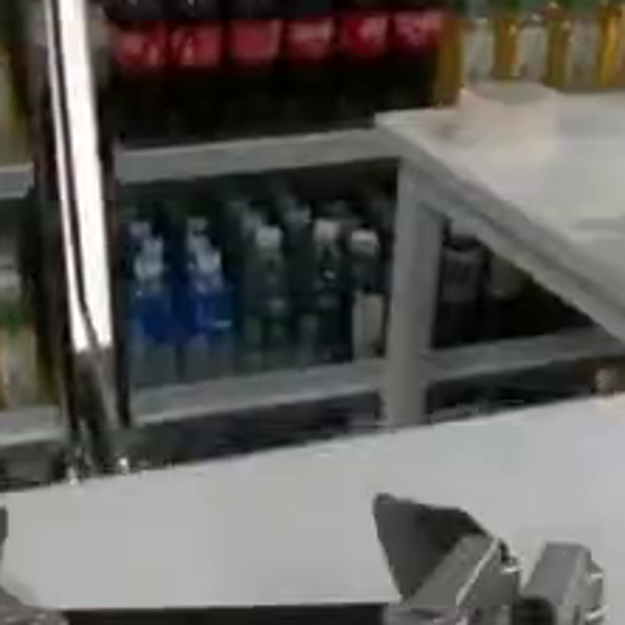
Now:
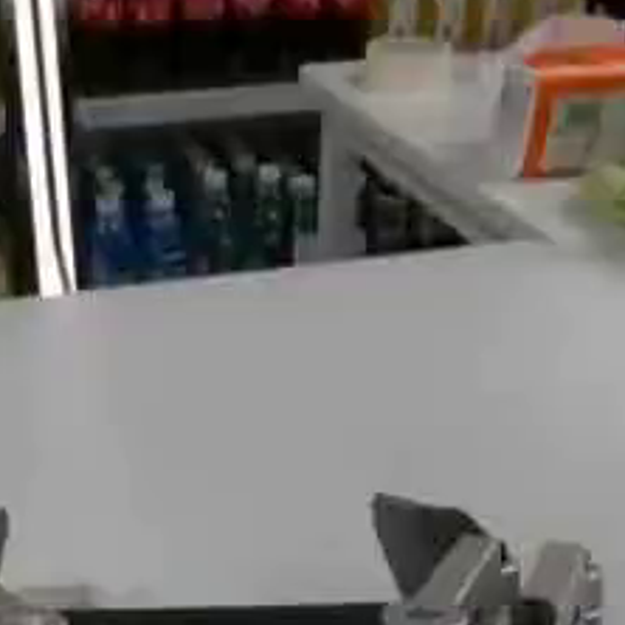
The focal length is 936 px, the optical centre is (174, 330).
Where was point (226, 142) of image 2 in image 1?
[275, 190]
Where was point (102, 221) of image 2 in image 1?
[140, 284]
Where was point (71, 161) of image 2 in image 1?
[108, 220]
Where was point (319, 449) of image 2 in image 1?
out of view
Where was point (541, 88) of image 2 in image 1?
out of view
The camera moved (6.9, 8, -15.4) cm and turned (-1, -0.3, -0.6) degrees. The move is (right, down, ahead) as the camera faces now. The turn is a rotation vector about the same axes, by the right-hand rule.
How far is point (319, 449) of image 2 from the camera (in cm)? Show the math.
Same point in image 1: out of view, so can't triangulate
Estimated depth ≈ 44.3 cm
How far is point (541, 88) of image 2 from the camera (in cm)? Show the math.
Same point in image 1: out of view, so can't triangulate
Estimated depth ≈ 74.2 cm
